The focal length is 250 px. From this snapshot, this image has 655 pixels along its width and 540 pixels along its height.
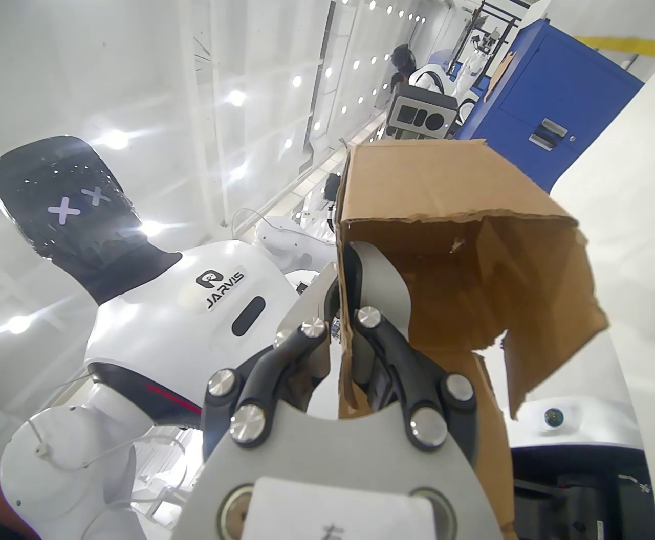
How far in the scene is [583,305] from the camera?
0.09 m

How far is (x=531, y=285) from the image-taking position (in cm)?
11.5

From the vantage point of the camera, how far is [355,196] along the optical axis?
0.330 ft

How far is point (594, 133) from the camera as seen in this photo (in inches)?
35.06

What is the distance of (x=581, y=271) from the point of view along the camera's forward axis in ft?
0.29

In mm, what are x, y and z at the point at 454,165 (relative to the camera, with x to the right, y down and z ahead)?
(56, -44, 116)

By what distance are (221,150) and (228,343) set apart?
162.28 inches

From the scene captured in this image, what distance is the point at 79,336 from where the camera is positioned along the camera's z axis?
2828 mm

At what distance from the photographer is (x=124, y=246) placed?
345 mm

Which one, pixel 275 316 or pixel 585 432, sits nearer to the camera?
pixel 275 316

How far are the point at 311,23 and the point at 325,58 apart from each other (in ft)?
2.40

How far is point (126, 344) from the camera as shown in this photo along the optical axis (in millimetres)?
281

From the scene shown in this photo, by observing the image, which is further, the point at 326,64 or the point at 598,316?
the point at 326,64

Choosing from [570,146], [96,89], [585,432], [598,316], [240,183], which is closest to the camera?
[598,316]

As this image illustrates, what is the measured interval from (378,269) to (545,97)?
1271 millimetres

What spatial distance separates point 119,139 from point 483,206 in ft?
12.34

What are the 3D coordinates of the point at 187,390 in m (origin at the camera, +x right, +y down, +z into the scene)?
(-0.183, 0.161, 0.284)

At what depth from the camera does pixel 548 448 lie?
57.6cm

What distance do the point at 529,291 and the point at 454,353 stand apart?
2.59 inches

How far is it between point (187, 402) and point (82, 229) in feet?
0.94

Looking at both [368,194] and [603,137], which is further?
[603,137]

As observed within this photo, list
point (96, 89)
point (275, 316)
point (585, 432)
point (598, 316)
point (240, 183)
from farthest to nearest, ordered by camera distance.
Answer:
point (240, 183) → point (96, 89) → point (585, 432) → point (275, 316) → point (598, 316)

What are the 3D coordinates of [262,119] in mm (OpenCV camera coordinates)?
(-1247, -2362, 4055)
